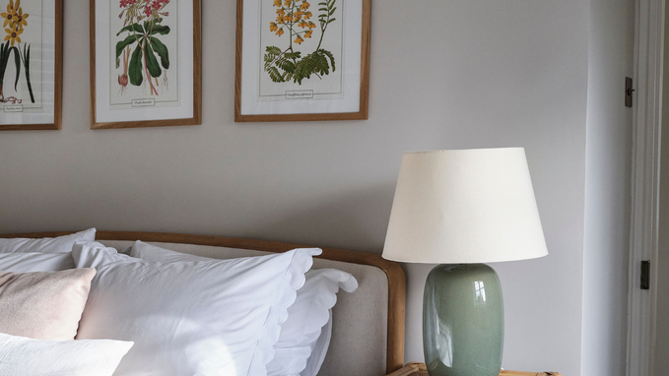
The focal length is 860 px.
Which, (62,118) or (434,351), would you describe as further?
(62,118)

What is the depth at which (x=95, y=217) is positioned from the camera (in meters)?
3.14

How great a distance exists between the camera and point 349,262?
8.47 feet

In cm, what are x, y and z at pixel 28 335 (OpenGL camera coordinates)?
(-78, -37, -214)

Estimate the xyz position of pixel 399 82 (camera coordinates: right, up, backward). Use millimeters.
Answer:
(192, 314, -2607)

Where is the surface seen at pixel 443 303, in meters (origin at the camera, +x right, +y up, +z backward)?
(0.27, -0.29, -2.13)

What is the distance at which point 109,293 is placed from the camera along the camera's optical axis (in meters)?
2.27

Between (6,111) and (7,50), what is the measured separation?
0.24 meters

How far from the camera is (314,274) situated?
249 centimetres

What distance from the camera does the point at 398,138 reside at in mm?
2602

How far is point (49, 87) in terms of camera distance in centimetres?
321

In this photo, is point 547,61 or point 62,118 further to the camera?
point 62,118

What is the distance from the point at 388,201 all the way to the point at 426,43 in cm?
48

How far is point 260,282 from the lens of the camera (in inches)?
87.7

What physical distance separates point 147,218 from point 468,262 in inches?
54.6

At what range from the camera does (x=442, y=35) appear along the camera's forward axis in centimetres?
255

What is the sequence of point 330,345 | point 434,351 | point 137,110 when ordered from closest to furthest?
point 434,351 < point 330,345 < point 137,110

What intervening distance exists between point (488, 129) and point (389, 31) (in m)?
0.43

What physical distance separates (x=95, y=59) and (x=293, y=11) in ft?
2.69

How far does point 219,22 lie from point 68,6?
68 cm

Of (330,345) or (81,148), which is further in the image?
(81,148)

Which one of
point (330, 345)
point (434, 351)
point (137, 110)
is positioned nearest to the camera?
point (434, 351)

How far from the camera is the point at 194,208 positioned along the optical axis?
293 cm
